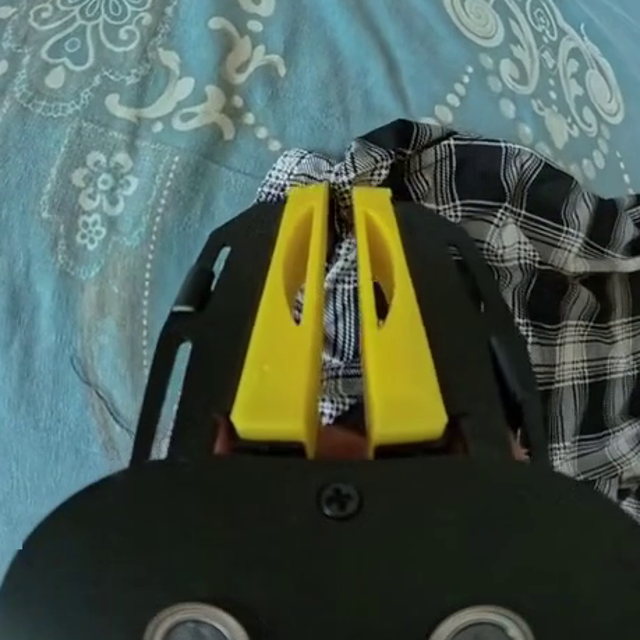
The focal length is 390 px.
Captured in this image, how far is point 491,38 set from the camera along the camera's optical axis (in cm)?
28.9

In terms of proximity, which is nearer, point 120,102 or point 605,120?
point 120,102

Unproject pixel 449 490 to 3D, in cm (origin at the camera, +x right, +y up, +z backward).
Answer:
(1.9, -2.7, -5.7)

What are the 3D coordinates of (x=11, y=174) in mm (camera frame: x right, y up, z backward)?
(-199, 76, -193)

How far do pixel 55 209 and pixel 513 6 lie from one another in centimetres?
47.8

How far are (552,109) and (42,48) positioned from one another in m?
0.460

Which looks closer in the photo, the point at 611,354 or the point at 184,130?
the point at 184,130

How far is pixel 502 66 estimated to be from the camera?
292 mm

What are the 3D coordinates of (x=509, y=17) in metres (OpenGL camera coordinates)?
(0.206, 0.307, -0.296)

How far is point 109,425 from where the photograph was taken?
0.218m

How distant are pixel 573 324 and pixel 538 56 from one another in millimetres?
281

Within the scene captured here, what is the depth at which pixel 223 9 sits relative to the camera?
0.220m

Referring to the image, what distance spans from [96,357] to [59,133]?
0.468 feet

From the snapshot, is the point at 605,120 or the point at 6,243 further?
the point at 605,120

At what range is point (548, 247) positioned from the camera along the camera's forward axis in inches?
11.08

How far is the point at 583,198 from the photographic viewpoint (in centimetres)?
28.3

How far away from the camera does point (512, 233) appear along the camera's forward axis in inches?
10.45

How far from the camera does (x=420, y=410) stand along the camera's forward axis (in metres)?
0.071

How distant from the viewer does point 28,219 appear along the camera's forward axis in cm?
19.8

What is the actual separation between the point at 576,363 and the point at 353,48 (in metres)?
0.323

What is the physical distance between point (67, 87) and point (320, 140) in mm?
182
